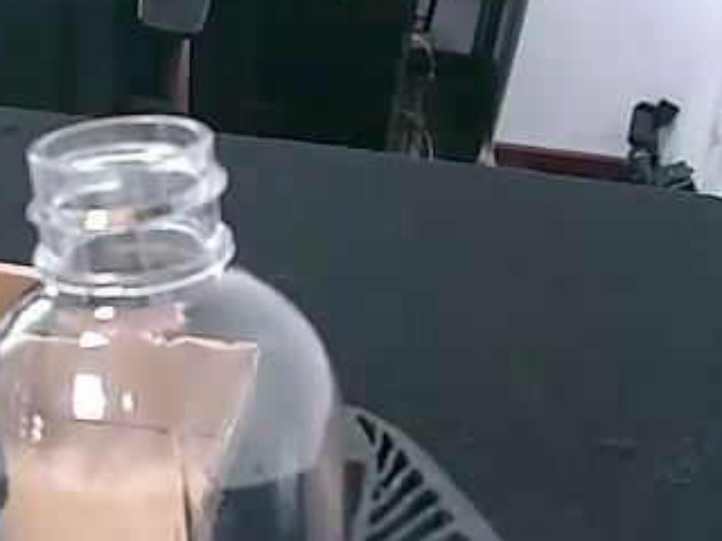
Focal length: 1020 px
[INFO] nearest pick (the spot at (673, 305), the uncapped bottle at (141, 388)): the uncapped bottle at (141, 388)
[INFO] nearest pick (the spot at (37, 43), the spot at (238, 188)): the spot at (238, 188)
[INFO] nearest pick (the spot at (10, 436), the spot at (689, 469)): the spot at (10, 436)
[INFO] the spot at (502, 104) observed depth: 71.9 in
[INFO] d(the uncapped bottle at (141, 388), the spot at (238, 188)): 13.7 in
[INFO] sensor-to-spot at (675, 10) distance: 64.7 in
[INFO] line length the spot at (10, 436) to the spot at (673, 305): 13.5 in
